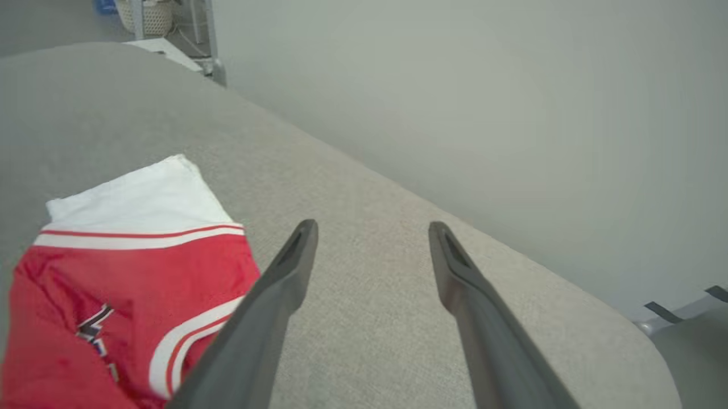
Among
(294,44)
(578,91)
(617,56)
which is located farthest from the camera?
(294,44)

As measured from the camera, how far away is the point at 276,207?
317 mm

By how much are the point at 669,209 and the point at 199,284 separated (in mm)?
621

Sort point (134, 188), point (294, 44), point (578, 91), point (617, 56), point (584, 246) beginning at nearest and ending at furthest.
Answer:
point (134, 188)
point (617, 56)
point (578, 91)
point (584, 246)
point (294, 44)

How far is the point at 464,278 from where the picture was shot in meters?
0.079

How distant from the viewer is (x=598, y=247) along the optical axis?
482mm

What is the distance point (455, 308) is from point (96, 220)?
1.048 ft

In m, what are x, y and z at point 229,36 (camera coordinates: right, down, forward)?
(-0.322, -0.403, 0.662)

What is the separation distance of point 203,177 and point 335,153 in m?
0.187

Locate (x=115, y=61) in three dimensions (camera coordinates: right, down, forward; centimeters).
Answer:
(-43.8, -25.2, 47.3)

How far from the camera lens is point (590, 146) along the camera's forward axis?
411 millimetres

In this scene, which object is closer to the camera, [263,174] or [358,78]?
[263,174]

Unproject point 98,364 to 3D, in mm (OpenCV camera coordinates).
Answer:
(-164, 101, 165)

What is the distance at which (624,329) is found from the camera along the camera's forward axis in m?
0.345

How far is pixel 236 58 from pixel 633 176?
83.9 centimetres

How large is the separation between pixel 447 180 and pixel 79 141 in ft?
1.849

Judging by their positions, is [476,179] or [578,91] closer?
[578,91]

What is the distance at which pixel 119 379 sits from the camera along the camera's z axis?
0.548ft

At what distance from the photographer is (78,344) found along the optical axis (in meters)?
0.170

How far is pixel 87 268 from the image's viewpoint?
0.211 m

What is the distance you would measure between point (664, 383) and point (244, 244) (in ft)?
1.651

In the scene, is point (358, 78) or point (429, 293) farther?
point (358, 78)

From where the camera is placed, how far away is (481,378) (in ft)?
0.205
